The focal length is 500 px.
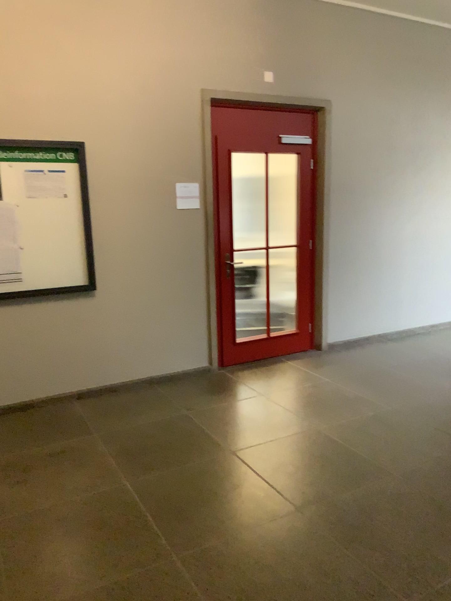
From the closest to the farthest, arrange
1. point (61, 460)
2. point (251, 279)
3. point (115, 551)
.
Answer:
point (115, 551) → point (61, 460) → point (251, 279)

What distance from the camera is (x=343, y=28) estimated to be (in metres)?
4.73

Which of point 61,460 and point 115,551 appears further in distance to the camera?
point 61,460

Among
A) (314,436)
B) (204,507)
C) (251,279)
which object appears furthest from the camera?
(251,279)

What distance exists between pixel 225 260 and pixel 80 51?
6.62 feet

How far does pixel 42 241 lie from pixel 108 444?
1.57 meters

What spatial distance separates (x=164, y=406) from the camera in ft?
12.5

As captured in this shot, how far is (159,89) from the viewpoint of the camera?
3992mm

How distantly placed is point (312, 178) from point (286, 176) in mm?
288

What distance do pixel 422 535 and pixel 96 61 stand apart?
12.2 feet

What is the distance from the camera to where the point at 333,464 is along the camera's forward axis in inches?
114

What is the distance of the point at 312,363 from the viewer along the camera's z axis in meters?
4.76

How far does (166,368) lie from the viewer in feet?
14.4

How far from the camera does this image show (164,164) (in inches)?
162

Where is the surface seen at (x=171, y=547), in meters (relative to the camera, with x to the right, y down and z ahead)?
(-0.24, 1.14, 2.24)

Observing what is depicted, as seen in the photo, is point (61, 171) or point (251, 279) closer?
point (61, 171)

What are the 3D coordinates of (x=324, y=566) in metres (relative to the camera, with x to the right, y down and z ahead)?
(0.42, 1.15, 2.11)

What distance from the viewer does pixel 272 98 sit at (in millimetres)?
4492

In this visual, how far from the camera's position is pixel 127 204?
401 cm

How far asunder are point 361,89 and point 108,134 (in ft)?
8.56

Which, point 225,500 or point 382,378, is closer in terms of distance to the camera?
point 225,500

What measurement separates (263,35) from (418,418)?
11.3 feet

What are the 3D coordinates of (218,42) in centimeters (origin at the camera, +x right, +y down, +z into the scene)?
(-5, -212, 418)
